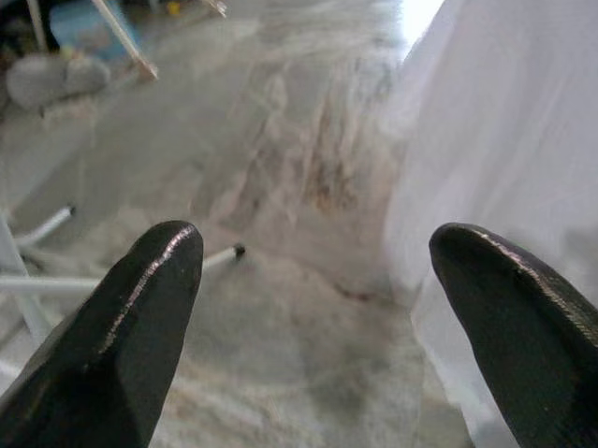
(1) Which one is more distant from the lens: point (274,426) or point (304,122)?
A: point (304,122) B: point (274,426)
Solution: A
(2) What's the camera's distance to point (286,150)?
A: 112.8 cm B: 55.4 cm C: 27.2 cm
Solution: A
(3) In this image, which is closer: point (524,277) or point (357,347)?
A: point (524,277) B: point (357,347)
Solution: A
(4) What's the distance to point (223,296) from the camera position?
A: 125.5 cm B: 87.9 cm C: 255.9 cm D: 179.2 cm
Solution: B
(5) how far is point (223,296) from point (304,122) in real life
A: 40.0 cm B: 61.1 cm
Solution: B
